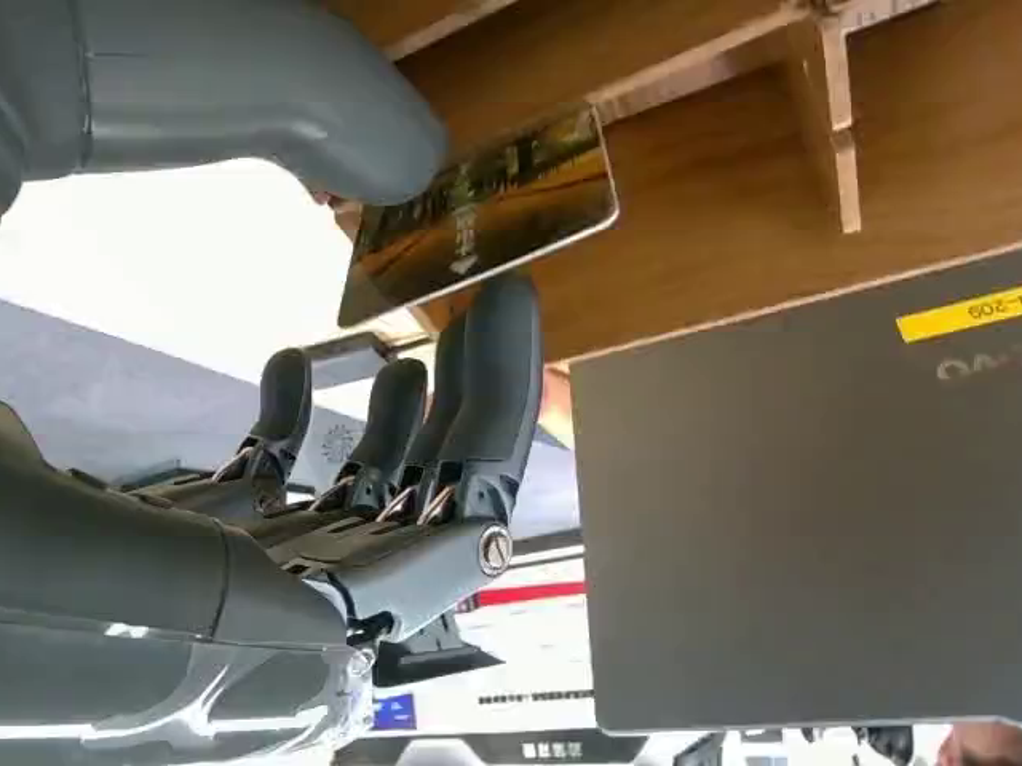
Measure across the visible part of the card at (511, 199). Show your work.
Real size ~ 5.5 cm
Edge pixels: (349, 272), (607, 157)
Size in the image = sqrt((607 - 349)**2 + (272 - 157)**2) = 282 px
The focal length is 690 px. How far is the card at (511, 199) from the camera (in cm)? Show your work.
Depth = focal length * real size / size in the image = 690 * 5.5 / 282 = 13.5 cm
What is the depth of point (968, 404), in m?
0.258
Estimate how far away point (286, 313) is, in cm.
44.9
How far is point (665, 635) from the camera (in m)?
0.272
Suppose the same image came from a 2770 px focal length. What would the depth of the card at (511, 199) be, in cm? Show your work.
Depth = focal length * real size / size in the image = 2770 * 5.5 / 282 = 54.0 cm
